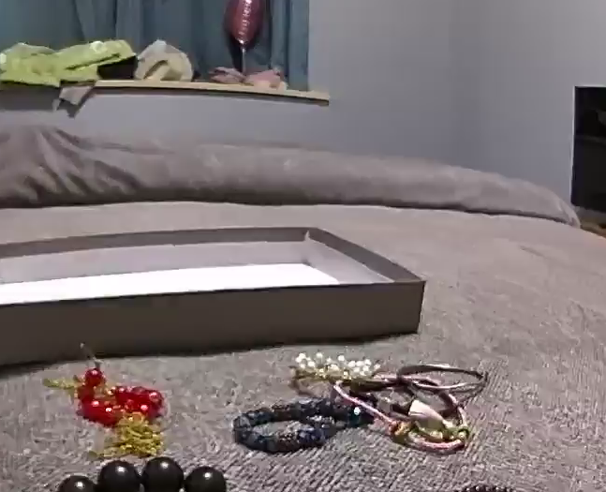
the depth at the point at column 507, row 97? About 2547 mm.
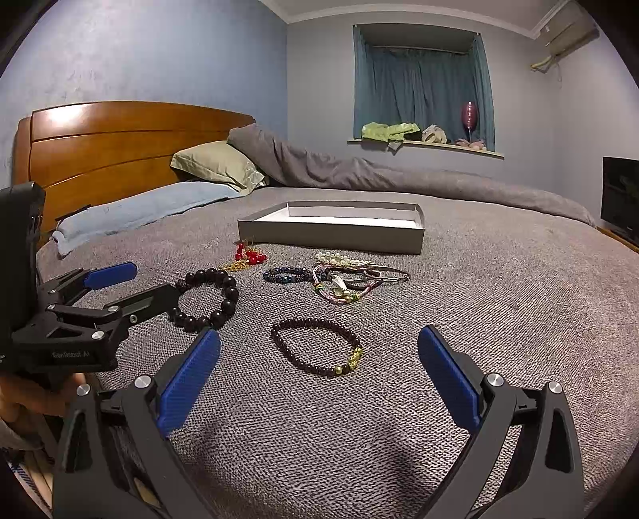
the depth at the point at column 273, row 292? About 234 mm.
